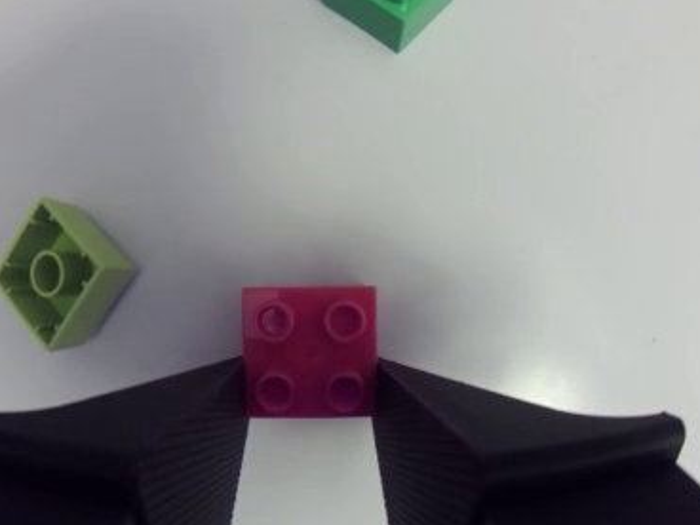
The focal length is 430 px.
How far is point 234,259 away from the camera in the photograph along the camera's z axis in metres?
0.121

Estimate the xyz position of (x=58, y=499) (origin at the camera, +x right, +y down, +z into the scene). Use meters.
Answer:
(-0.032, 0.027, 0.034)

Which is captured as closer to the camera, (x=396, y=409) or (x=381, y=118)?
(x=396, y=409)

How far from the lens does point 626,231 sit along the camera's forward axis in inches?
4.80

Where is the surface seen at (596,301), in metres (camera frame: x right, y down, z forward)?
(0.078, 0.013, 0.121)

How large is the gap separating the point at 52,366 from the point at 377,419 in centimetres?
10.9

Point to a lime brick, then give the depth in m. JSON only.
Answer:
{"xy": [65, 274], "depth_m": 0.100}

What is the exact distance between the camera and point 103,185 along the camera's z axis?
4.78 inches

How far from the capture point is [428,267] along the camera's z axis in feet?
0.397

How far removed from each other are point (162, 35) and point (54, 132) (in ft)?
0.171

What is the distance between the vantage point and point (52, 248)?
11.3 cm

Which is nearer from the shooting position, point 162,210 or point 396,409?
point 396,409

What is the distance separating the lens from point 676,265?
12.2 centimetres

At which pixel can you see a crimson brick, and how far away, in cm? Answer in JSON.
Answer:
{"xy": [309, 331], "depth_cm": 9.6}

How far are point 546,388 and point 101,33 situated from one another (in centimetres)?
19.5

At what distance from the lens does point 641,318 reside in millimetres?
121

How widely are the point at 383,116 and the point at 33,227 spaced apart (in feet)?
0.358

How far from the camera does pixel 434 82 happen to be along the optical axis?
123 millimetres
